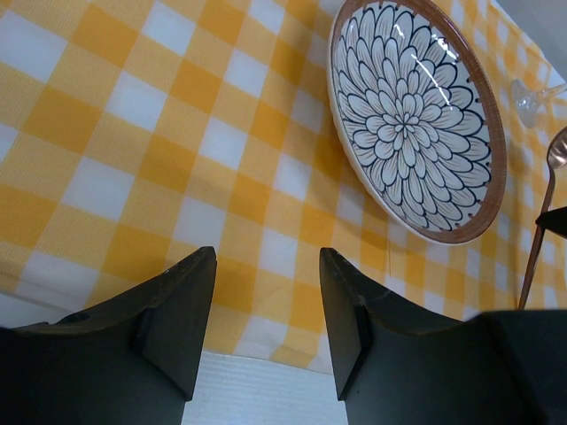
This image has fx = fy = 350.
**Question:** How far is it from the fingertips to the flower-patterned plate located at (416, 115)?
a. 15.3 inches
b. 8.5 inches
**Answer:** b.

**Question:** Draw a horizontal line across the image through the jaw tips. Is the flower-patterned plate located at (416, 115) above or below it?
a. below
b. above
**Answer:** b.

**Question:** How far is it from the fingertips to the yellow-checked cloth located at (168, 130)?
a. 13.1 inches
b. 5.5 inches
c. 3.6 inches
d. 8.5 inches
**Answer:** c.

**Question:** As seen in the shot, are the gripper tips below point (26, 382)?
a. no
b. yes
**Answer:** a.

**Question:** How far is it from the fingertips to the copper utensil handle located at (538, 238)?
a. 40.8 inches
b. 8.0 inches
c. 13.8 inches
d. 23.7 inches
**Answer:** c.

